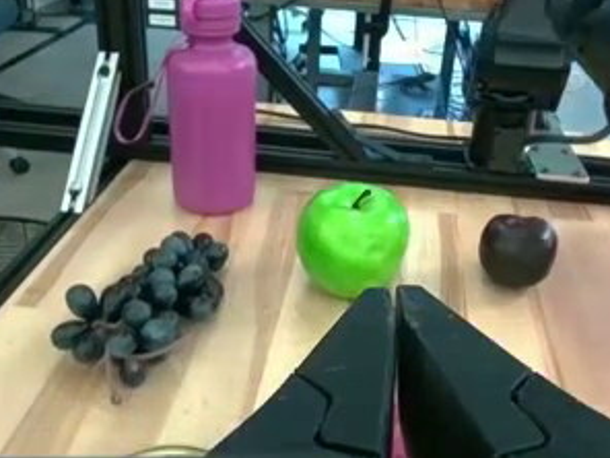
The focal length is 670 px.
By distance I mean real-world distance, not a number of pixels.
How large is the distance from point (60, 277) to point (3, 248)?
653 mm

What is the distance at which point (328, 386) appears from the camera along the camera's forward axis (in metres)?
0.07

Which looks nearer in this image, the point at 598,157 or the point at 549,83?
the point at 549,83

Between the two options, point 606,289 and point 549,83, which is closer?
point 606,289

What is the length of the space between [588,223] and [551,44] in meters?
0.16

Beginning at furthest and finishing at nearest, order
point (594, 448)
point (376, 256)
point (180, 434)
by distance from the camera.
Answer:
point (376, 256) > point (180, 434) > point (594, 448)

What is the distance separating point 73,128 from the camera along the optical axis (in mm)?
709

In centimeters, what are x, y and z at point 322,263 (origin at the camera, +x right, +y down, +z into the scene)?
(1.2, 2.3, 45.9)

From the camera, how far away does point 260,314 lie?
1.534 feet

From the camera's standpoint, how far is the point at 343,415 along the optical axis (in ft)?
0.22

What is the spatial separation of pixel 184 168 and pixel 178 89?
6.9 centimetres

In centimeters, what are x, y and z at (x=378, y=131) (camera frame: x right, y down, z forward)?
(8.2, -11.0, 74.6)

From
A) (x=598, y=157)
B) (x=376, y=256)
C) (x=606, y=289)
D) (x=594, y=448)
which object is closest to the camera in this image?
(x=594, y=448)

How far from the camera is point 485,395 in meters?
0.07

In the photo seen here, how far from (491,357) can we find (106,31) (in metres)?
0.60

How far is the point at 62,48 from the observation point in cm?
334.8

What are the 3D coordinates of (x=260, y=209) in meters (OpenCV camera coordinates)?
(-0.038, -0.018, 0.595)

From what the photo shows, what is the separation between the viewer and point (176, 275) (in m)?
0.45

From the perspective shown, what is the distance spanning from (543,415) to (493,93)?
1.866 ft

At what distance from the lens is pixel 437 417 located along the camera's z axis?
0.08 metres

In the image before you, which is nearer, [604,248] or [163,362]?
[163,362]

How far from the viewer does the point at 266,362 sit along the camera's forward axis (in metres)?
0.43

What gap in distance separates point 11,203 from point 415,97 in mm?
1516
